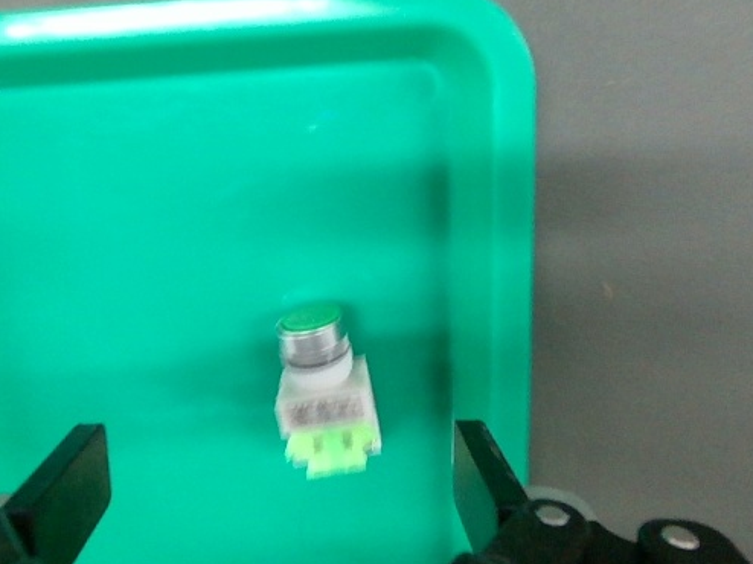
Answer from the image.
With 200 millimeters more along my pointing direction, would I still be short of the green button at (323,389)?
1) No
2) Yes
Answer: 1) No
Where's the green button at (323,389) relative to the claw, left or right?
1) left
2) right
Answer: 2) right
